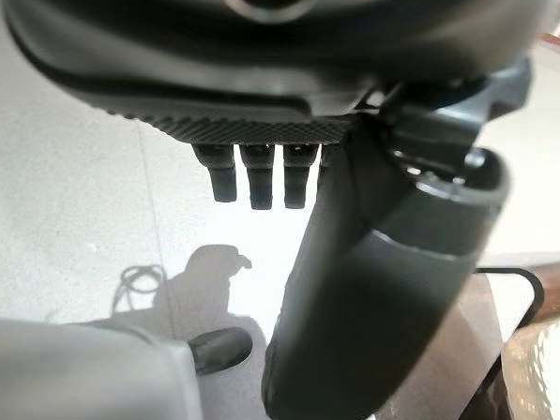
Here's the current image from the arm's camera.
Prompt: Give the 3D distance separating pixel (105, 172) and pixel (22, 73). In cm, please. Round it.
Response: About 29 cm

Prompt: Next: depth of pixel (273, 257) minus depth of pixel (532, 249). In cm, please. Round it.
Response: About -12 cm

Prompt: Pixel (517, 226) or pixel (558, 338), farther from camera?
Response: Pixel (517, 226)

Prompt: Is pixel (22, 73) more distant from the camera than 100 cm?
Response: No

